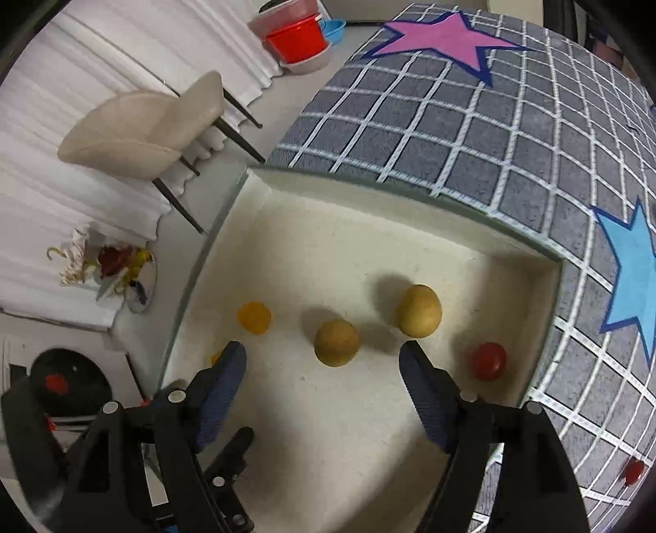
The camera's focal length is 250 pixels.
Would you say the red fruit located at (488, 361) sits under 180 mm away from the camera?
Yep.
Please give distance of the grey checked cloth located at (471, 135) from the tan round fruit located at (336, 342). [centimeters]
17.4 cm.
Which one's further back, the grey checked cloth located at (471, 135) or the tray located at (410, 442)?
The grey checked cloth.
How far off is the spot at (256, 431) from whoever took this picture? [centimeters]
15.1 cm.
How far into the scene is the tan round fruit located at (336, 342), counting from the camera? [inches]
4.9 in.
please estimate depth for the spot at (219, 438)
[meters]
0.161 m.
